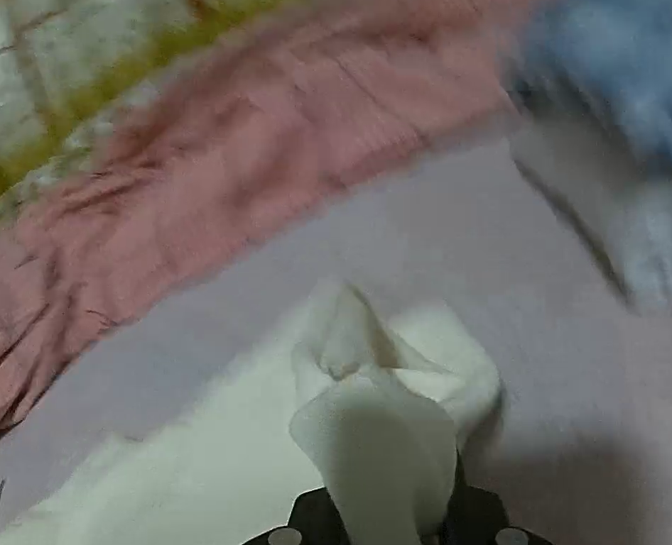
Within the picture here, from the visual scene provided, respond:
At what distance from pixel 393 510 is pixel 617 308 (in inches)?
6.72

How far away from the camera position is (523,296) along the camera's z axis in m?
0.232

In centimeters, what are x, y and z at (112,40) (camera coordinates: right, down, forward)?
(-55.0, -57.5, 84.8)

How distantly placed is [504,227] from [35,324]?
61.1 centimetres

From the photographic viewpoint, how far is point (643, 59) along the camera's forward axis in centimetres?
13.0

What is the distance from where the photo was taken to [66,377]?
494mm

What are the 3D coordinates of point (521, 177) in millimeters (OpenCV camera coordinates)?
(159, -88, 354)

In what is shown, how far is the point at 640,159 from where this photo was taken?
17.4cm

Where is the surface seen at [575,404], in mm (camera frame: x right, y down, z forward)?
(101, 54, 159)

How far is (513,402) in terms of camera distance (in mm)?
177

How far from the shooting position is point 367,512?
0.085m

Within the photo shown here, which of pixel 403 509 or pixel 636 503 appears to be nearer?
pixel 403 509

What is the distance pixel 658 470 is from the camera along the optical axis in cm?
11.4

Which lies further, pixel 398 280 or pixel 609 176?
pixel 398 280

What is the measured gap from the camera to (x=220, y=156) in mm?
506

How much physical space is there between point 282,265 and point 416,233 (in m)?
0.136

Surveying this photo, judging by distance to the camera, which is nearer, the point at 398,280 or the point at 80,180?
the point at 398,280

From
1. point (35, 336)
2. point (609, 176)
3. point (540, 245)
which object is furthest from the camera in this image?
point (35, 336)

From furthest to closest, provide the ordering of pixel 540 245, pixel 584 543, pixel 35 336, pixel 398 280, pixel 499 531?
pixel 35 336
pixel 398 280
pixel 540 245
pixel 584 543
pixel 499 531

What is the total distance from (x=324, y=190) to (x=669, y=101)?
1.299 feet

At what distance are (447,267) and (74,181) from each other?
2.356 feet

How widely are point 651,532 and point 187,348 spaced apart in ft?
1.213

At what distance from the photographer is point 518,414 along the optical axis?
17.0 centimetres
